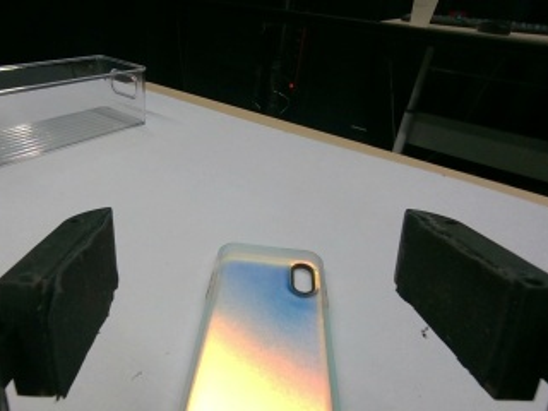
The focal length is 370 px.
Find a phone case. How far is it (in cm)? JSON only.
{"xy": [262, 369], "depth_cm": 19.6}
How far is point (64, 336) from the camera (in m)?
0.067
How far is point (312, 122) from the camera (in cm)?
202.8
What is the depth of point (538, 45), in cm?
88.6
